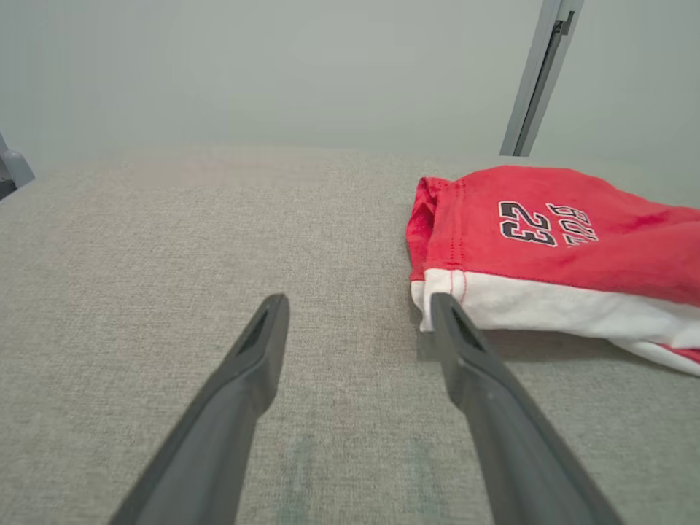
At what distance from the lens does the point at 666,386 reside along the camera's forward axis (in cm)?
16.2

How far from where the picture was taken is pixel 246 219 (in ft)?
0.884

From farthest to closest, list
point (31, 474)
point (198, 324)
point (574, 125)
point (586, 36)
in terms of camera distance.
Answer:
point (574, 125)
point (586, 36)
point (198, 324)
point (31, 474)

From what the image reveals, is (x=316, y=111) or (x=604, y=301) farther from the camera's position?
(x=316, y=111)

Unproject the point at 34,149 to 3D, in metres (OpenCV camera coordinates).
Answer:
(-0.602, -0.217, 0.702)

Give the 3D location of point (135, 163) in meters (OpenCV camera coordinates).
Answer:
(-0.212, -0.098, 0.369)

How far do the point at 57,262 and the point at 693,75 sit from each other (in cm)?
94.0

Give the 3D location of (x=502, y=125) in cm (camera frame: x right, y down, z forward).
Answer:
(28.6, -25.5, 66.3)

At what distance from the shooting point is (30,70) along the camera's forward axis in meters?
0.618

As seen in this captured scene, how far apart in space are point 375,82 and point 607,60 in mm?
404

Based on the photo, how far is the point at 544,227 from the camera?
7.90 inches

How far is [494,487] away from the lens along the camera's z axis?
0.061m

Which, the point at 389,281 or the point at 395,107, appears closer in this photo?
the point at 389,281

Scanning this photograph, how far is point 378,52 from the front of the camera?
59.9 centimetres

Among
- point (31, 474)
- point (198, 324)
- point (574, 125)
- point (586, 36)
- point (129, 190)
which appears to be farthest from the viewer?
point (574, 125)

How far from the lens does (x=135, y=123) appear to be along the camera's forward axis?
67.1 cm

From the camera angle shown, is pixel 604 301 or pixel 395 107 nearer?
pixel 604 301

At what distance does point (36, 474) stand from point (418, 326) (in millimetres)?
175

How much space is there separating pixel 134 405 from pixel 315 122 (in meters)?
0.601

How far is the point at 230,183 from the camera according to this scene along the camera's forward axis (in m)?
0.322

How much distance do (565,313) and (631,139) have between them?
0.741 metres

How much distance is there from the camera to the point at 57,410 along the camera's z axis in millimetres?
156

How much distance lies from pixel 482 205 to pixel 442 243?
0.047 meters
